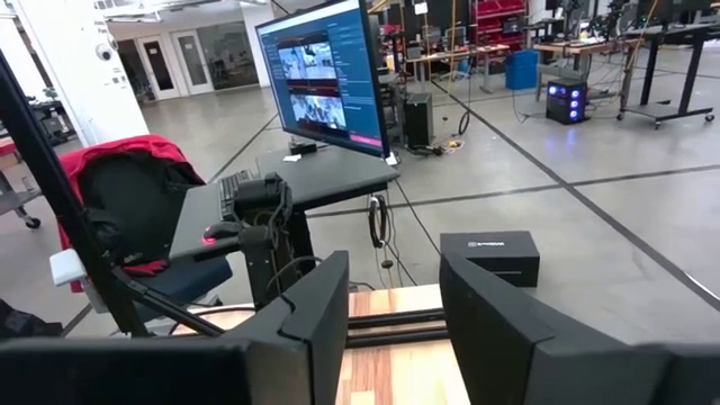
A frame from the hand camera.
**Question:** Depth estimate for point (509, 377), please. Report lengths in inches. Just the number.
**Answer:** 2.6

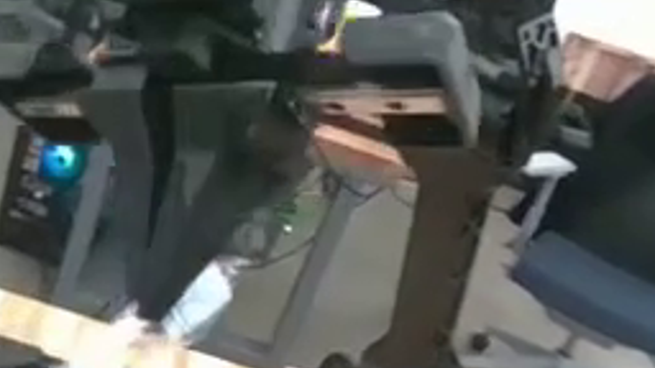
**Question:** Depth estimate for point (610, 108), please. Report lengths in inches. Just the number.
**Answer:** 110.0

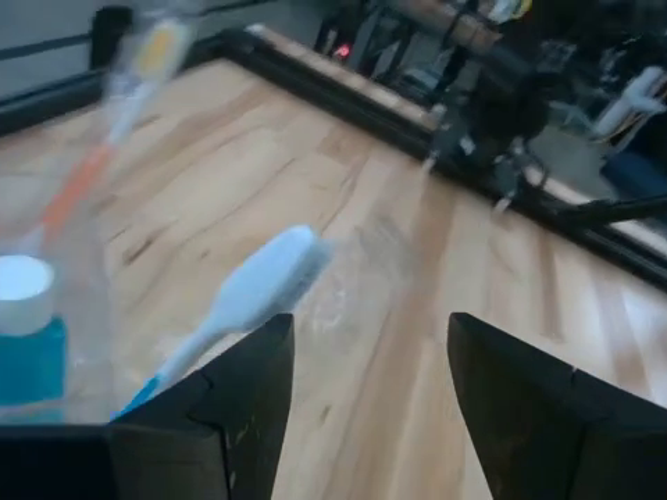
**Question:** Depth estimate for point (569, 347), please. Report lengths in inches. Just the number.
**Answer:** 16.1

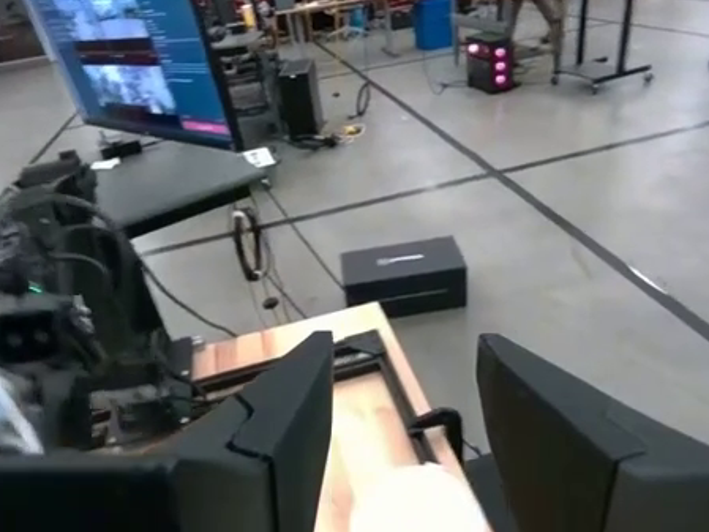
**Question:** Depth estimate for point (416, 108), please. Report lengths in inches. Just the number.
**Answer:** 187.9

